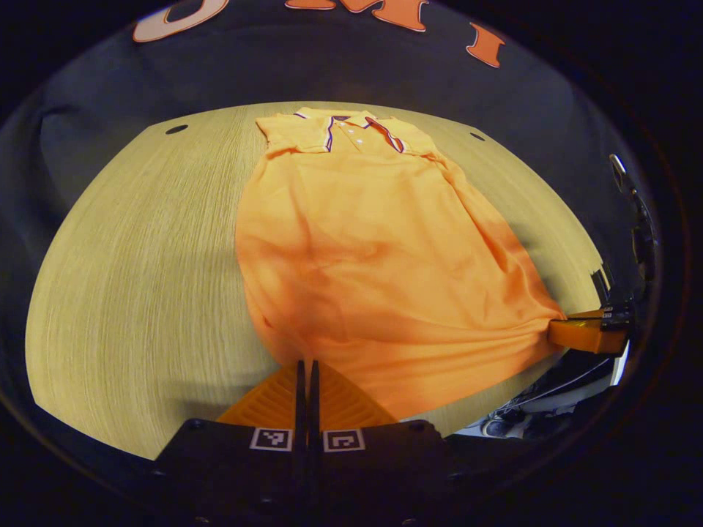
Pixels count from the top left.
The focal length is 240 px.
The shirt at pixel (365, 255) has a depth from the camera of 0.20 m.
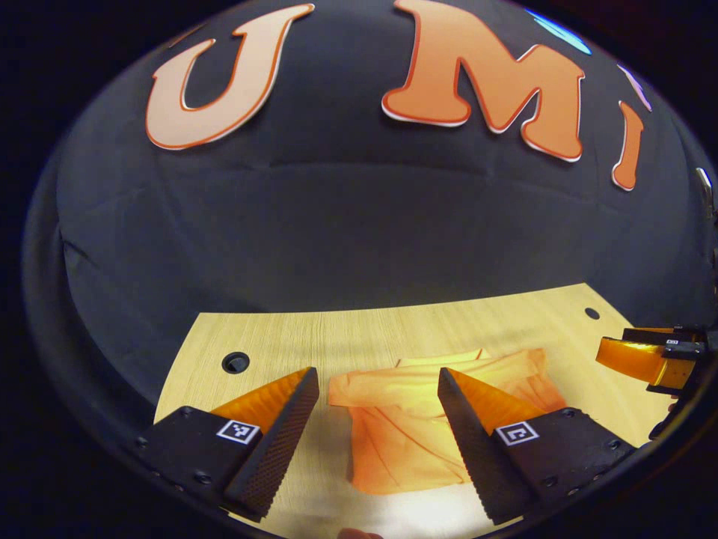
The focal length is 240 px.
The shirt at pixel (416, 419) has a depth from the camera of 0.25 m.
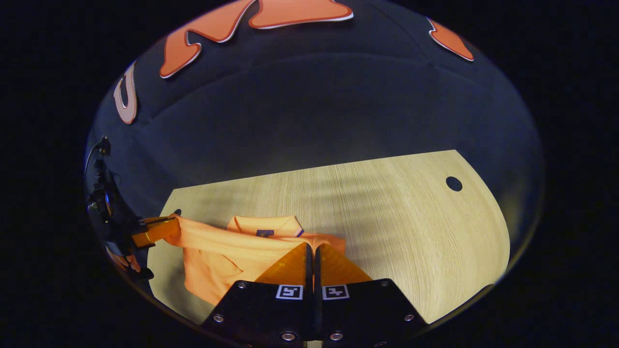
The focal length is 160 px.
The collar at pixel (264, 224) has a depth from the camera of 0.29 m.
